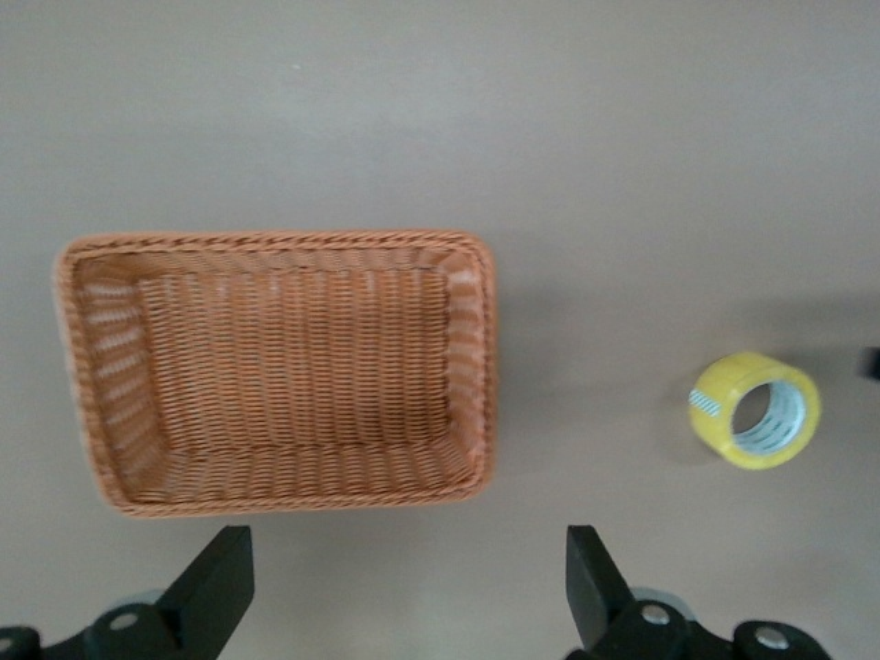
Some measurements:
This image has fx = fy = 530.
**From this vantage point, how far off is the tape near (755, 411)? In cm, please. No need to be exact. Just the number.**
56

**What is the true length of the brown basket near (275, 371), not its size in pixels? In cm, please. No need to be exact. Just the number.**
34

**From the camera, how far is the brown basket near (275, 371)? In cm, please. No need to be exact. Just the number.**
50

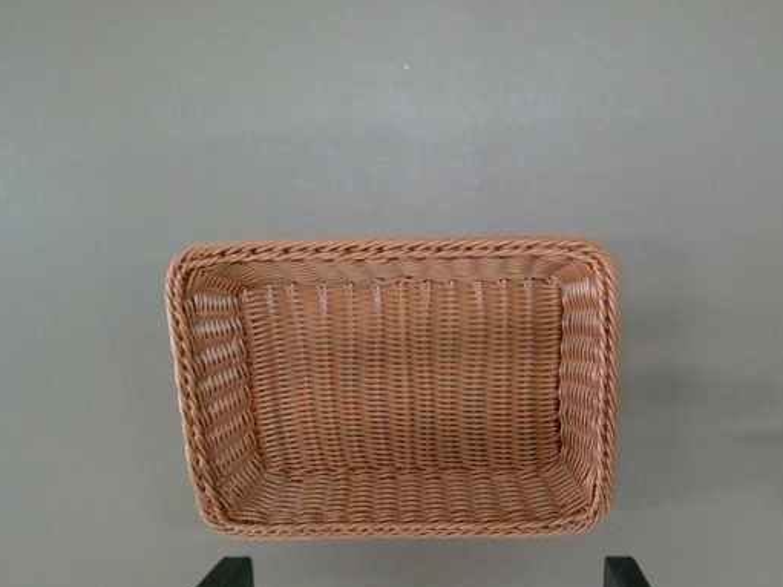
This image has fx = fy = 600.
**From this vantage point, how far off is the brown basket near (604, 386)? In cm, please. No need to be exact. Just the number.**
46

